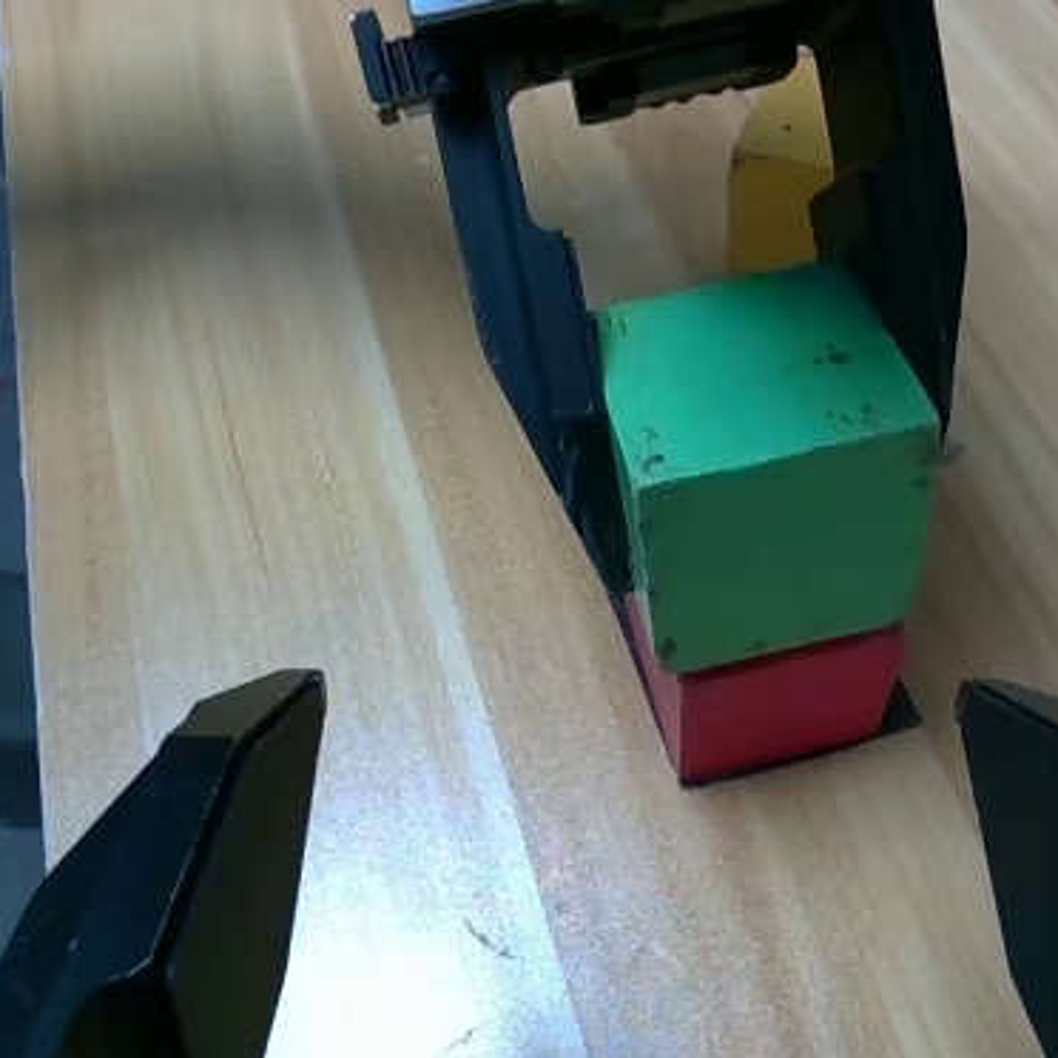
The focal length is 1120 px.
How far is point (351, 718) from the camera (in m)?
0.229
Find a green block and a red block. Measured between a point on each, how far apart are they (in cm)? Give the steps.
Green block: at (775, 419), depth ~ 14.5 cm
Red block: at (806, 701), depth ~ 19.5 cm
Offset in the image plane ~ 4.1 cm
Depth offset = 19.5 - 14.5 = 5.0 cm
Distance = sqrt(offset in the image plane**2 + depth offset**2) = sqrt(4.1**2 + 5.0**2) = 6.5 cm
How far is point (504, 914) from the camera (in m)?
0.205
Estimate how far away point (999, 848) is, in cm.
11.9
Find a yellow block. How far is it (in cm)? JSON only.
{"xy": [780, 163], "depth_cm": 24.6}
